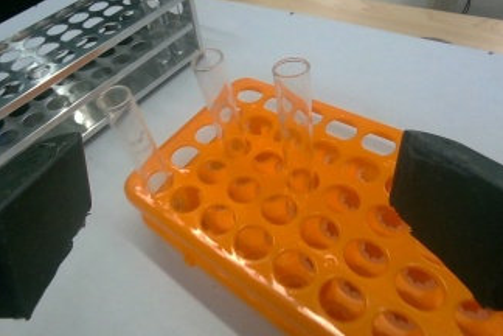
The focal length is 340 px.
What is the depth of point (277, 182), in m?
0.182
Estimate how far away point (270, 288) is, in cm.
14.6
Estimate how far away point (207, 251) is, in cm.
16.4
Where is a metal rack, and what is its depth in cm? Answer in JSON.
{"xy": [13, 98], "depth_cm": 23.4}
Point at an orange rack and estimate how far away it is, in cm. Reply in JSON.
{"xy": [317, 255], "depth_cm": 15.1}
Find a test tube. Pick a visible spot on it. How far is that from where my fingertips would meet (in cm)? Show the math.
Where the fingertips would meet: pixel (241, 168), depth ≈ 11.2 cm
Test tube: pixel (207, 63), depth ≈ 15.3 cm
Ahead = object depth - fingertip depth = 15.3 - 11.2 = 4.1 cm
Right of the fingertips ≈ -1.2 cm
Down from the fingertips ≈ -4.5 cm
Total distance = √(ahead² + right² + down²) = √(4.1² + (-1.2)² + (-4.5)²) = 6.2 cm
